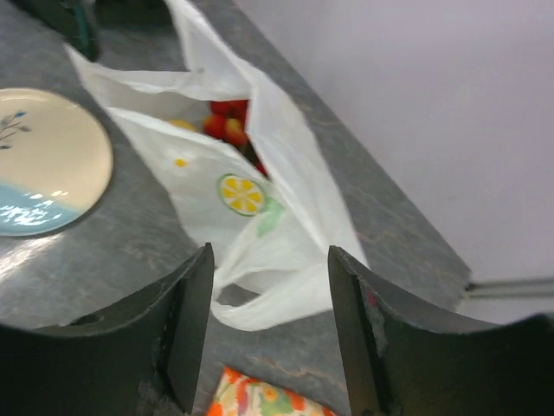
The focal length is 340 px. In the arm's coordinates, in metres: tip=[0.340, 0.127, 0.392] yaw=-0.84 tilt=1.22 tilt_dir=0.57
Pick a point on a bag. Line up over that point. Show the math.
Bag: pixel (272, 237)
Going straight down, the gripper lands at: (173, 301)
Error right in the image ≈ 0.081 m
Error up in the image ≈ 0.060 m
Image right, in the arm's axes = (cos(yaw), sin(yaw)) = (cos(-0.84), sin(-0.84)) = (0.667, -0.745)
Image up, in the arm's axes = (-sin(yaw), cos(yaw)) = (0.745, 0.667)
Move = error right · image right + error up · image up = 0.081 · (0.667, -0.745) + 0.060 · (0.745, 0.667) = (0.099, -0.020) m
Goal = tip + move = (0.340, 0.127) + (0.099, -0.020) = (0.439, 0.107) m
Length of the move = √(0.099² + (-0.020)²) = 0.101 m
Lined up before moving (within 0.02 m)? 0.101 ≥ 0.02, so no
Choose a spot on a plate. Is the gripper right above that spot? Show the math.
Plate: pixel (56, 158)
Going straight down, the gripper lands at: (173, 301)
Error right in the image ≈ -0.174 m
Error up in the image ≈ 0.189 m
Image right, in the arm's axes = (cos(yaw), sin(yaw)) = (cos(-0.84), sin(-0.84)) = (0.667, -0.745)
Image up, in the arm's axes = (-sin(yaw), cos(yaw)) = (0.745, 0.667)
Move = error right · image right + error up · image up = -0.174 · (0.667, -0.745) + 0.189 · (0.745, 0.667) = (0.025, 0.256) m
Goal = tip + move = (0.340, 0.127) + (0.025, 0.256) = (0.365, 0.383) m
Length of the move = √(0.025² + 0.256²) = 0.257 m
Lined up (within 0.02 m)? 0.257 ≥ 0.02, so no
